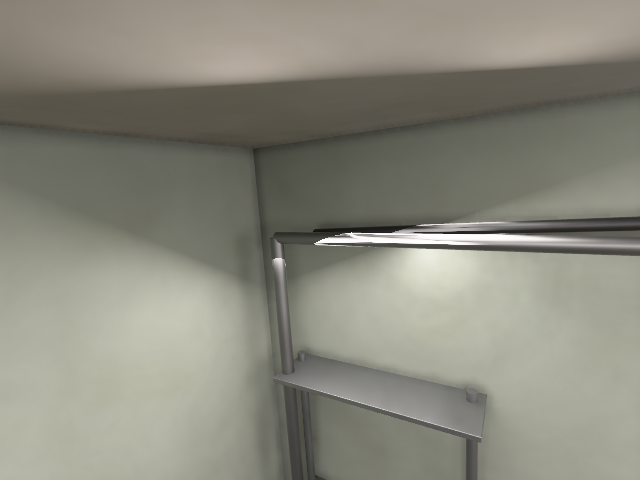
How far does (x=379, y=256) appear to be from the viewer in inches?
47.28

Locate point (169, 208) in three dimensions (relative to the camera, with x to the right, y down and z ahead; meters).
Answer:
(-0.481, -0.101, 1.069)

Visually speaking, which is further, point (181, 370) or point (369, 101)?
point (181, 370)

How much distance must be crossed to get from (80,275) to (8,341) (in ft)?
0.63

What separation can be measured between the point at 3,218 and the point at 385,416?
1.32 meters

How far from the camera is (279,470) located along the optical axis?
1.61m

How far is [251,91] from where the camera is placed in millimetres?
597

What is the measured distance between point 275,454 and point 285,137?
143.9 centimetres

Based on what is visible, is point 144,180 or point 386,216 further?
point 386,216

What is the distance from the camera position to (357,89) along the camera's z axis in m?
0.63

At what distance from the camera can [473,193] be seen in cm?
101.4

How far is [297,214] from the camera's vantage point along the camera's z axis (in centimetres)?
134.6

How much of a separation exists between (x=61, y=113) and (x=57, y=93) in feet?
0.49

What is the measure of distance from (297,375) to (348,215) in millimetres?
640

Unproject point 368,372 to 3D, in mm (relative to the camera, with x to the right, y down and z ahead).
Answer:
(184, 502, 1269)

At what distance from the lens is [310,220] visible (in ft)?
4.33

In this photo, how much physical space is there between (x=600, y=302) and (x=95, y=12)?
1198mm

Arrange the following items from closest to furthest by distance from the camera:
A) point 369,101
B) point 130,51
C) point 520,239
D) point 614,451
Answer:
point 130,51, point 369,101, point 520,239, point 614,451

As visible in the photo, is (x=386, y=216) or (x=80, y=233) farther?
(x=386, y=216)

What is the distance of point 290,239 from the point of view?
3.846ft

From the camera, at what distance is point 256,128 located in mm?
954

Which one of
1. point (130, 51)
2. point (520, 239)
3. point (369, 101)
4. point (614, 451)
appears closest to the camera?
point (130, 51)

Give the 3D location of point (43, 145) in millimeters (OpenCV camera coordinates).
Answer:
(-645, -221, 781)
